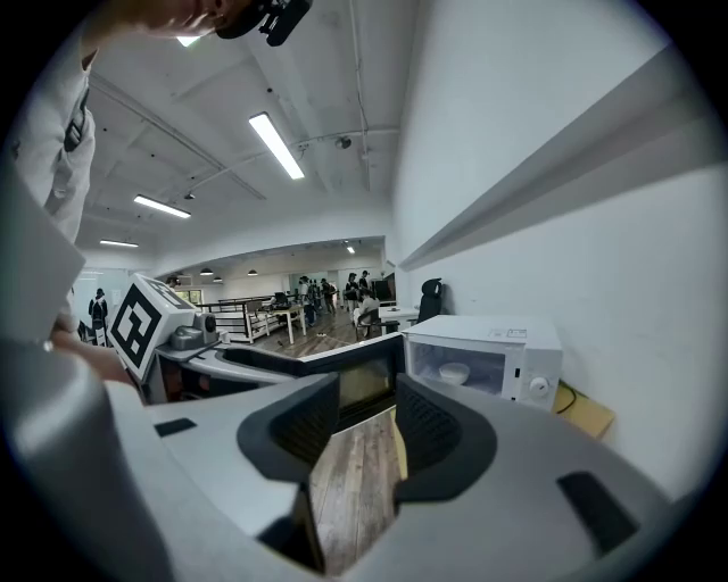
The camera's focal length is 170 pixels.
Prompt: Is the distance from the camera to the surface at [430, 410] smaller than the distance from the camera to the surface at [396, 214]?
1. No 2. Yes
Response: 2

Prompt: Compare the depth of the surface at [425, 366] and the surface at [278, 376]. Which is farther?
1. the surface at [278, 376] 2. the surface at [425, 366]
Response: 2

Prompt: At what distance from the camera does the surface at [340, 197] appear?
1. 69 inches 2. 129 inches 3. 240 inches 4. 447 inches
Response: 2

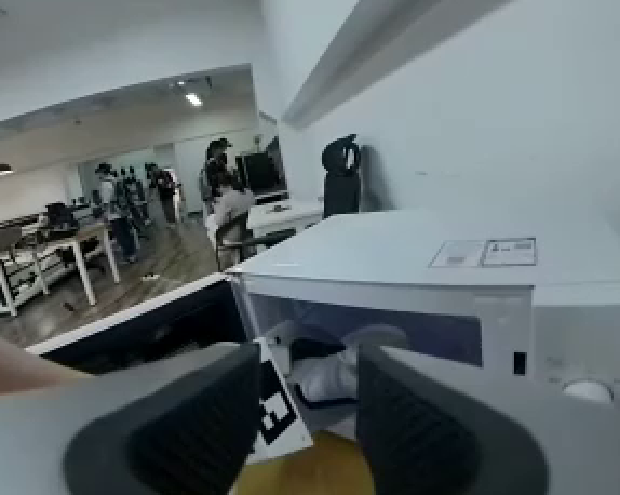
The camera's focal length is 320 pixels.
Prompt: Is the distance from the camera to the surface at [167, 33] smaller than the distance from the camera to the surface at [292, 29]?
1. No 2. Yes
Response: 1

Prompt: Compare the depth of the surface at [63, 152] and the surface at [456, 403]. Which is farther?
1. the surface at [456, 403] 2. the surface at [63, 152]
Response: 2

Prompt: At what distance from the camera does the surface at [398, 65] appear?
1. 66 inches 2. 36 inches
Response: 2

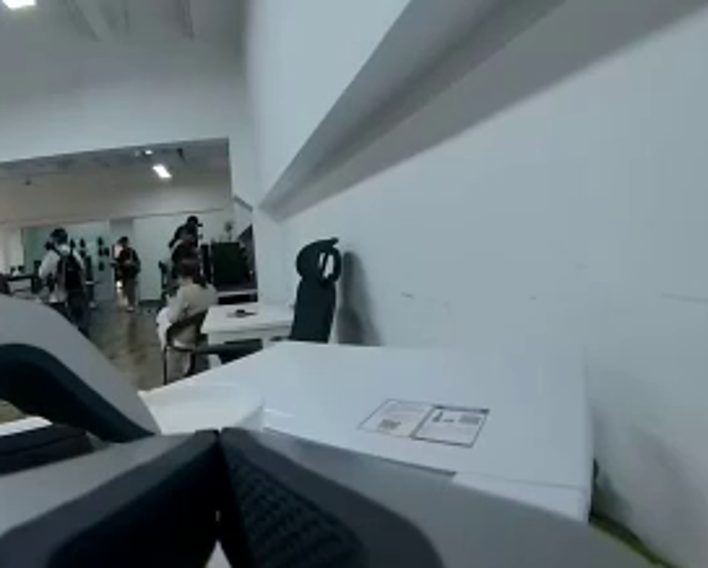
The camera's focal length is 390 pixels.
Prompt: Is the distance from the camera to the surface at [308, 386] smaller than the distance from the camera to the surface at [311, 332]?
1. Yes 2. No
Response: 1

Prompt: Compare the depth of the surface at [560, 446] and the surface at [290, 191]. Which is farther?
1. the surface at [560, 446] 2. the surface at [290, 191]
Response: 2

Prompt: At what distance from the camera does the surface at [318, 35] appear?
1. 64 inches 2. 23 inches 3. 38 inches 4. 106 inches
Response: 3

